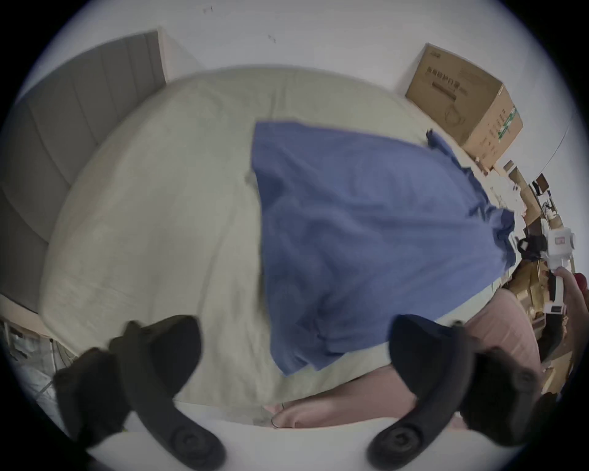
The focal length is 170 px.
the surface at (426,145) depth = 364mm
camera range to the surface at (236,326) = 144mm
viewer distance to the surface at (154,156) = 214mm
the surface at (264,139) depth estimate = 249mm
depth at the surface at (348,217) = 201mm
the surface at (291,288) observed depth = 166mm
